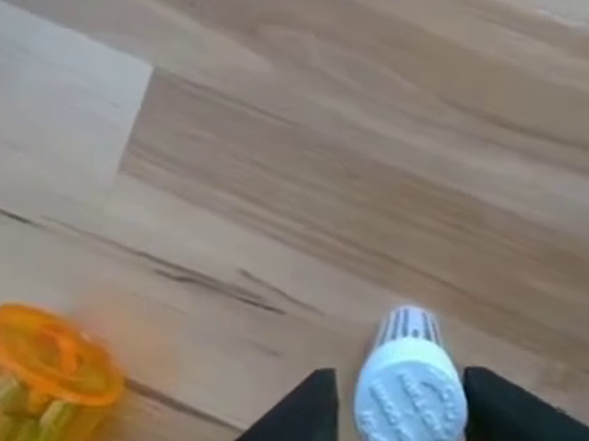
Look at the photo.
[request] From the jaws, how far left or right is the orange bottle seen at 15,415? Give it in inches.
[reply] 4.1 inches left
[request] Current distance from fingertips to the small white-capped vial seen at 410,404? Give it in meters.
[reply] Approx. 0.013 meters
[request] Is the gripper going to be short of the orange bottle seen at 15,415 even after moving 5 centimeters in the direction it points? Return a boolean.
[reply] False
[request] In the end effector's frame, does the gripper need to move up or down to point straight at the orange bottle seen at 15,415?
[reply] Down
